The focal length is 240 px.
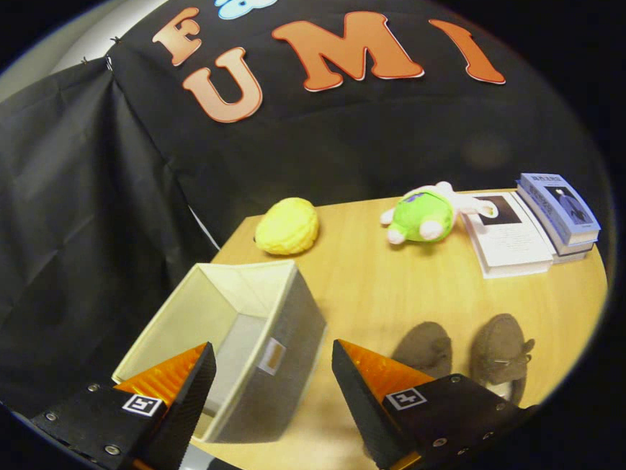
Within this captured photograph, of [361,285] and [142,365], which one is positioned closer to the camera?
[142,365]

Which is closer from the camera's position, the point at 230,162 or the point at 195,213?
the point at 230,162

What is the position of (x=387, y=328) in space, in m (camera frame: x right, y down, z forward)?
(0.124, 0.164, 0.334)

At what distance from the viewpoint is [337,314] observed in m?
0.39

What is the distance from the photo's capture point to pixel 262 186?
2.783 feet

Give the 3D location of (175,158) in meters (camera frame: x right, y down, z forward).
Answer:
(-0.568, -0.391, 0.836)

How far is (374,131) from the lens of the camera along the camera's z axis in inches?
23.77

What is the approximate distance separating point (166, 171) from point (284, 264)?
87.2cm

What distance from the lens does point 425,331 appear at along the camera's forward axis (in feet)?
1.00

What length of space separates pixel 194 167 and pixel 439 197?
0.89 metres

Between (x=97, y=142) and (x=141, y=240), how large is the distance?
1.747ft

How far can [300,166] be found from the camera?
75.4 cm

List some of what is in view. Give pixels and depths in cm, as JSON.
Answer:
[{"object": "grey fabric storage box", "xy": [278, 353], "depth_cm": 21.1}, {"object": "wooden table", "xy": [379, 282], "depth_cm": 42.0}, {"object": "yellow plush ball", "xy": [288, 227], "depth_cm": 51.7}]

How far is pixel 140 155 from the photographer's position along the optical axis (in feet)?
2.38

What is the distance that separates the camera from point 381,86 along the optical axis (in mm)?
500

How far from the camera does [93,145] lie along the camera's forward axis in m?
0.56

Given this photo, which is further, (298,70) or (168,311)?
(298,70)

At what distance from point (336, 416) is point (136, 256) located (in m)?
0.91
